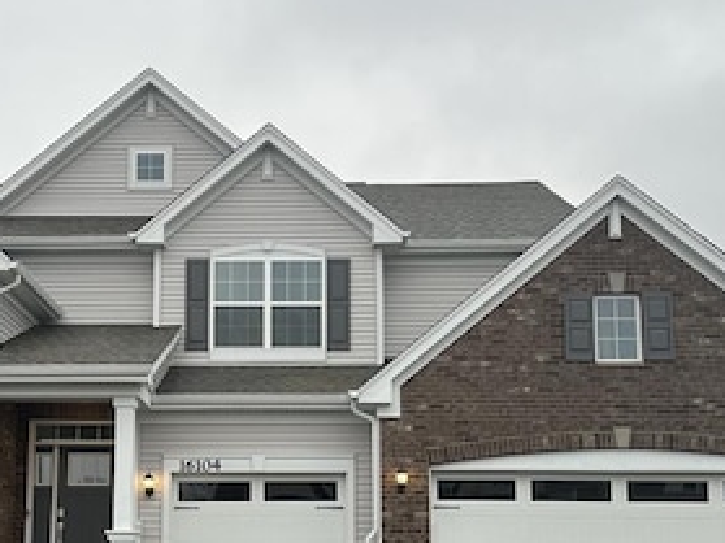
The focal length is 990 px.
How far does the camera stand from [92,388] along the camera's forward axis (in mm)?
12640

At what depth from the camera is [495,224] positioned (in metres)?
17.8

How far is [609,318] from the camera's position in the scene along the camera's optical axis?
14383 millimetres

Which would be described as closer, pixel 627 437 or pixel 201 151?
pixel 627 437

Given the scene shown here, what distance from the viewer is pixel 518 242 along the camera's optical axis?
665 inches

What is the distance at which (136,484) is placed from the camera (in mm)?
13483

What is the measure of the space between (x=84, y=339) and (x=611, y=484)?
7.91 meters

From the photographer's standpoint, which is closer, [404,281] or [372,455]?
[372,455]

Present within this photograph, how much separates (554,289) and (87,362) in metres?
6.57

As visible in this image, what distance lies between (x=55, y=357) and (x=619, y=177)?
819 centimetres

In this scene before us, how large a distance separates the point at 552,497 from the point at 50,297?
8452 millimetres

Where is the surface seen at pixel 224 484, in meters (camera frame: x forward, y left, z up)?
(14.06, 2.00, -3.10)

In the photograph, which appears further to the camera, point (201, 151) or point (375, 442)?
point (201, 151)

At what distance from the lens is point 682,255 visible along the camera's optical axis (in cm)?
1463

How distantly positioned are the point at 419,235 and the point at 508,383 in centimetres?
386

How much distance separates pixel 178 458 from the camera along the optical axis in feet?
46.0

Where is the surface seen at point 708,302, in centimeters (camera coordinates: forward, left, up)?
(1449, -474, -49)

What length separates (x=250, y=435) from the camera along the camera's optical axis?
14.2 m

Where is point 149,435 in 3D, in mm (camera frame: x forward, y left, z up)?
(14095, 3113, -2384)

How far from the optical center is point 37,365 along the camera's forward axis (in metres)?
12.6

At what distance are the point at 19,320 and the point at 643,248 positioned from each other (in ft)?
30.5
